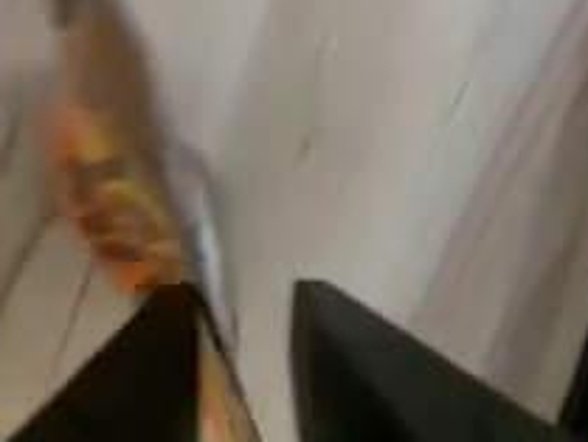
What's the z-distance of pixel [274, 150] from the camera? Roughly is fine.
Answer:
20 centimetres
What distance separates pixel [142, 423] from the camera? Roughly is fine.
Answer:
7 centimetres
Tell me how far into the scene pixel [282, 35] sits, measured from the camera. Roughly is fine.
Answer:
20 centimetres
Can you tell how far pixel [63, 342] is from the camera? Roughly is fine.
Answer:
19 centimetres
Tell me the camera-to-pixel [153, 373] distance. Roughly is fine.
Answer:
8 centimetres
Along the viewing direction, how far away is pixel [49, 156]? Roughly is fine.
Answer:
19 centimetres
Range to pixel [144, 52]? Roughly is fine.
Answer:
19 centimetres
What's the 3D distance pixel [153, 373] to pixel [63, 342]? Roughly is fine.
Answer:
12 centimetres
